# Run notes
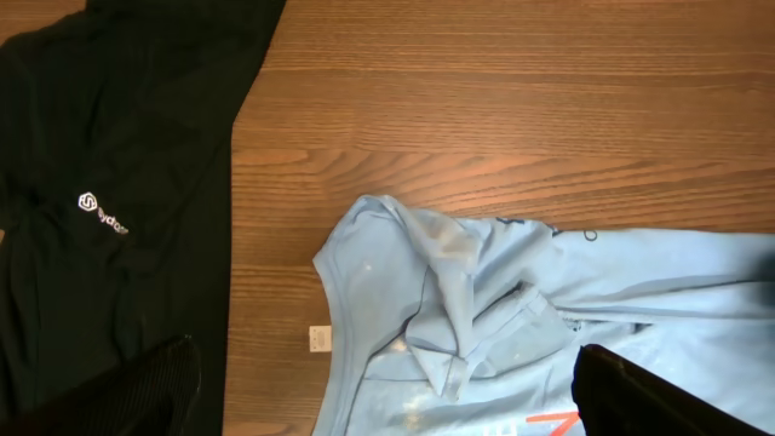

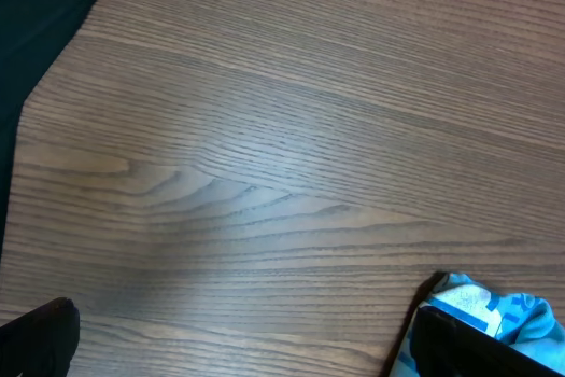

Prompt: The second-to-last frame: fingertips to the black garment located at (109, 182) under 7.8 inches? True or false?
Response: false

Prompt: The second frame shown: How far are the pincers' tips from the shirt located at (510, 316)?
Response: 12.3 inches from the fingertips.

